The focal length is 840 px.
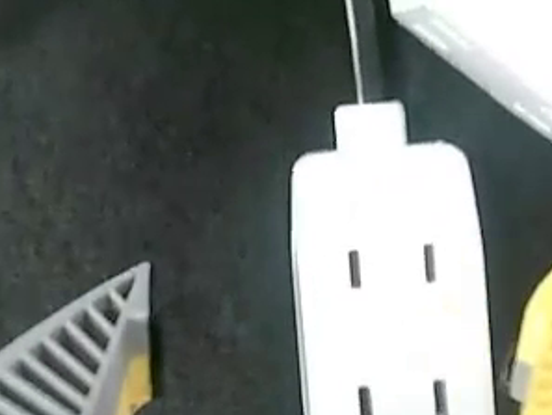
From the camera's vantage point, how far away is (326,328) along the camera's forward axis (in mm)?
127

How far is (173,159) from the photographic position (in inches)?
5.90

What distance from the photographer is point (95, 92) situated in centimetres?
14.7

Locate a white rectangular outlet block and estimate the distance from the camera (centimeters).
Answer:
(391,321), 12.7 centimeters

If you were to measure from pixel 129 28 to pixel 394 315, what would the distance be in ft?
0.218

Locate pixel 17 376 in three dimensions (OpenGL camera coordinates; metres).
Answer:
(-0.031, -0.020, -0.100)

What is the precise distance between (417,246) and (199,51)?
5.2 cm

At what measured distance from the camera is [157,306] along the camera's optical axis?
0.504ft

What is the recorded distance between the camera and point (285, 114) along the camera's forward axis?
15.0 cm

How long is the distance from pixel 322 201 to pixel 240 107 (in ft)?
0.102

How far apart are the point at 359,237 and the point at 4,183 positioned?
2.57 inches

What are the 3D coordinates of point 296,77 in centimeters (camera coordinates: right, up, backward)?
(0.4, 2.3, -14.9)

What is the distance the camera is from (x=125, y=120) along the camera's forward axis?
148 mm

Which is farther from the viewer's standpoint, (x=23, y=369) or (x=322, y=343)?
(x=322, y=343)

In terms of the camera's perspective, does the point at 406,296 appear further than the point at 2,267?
No

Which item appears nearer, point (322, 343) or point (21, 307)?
point (322, 343)

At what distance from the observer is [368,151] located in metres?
0.129

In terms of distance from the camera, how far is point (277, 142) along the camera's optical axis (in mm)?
151
